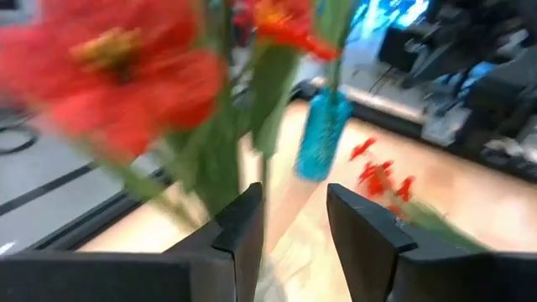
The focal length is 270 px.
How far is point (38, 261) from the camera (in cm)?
3.5
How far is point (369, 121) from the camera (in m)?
0.585
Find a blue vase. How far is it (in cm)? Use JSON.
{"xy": [321, 137], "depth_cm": 36.2}
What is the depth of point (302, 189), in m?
0.387
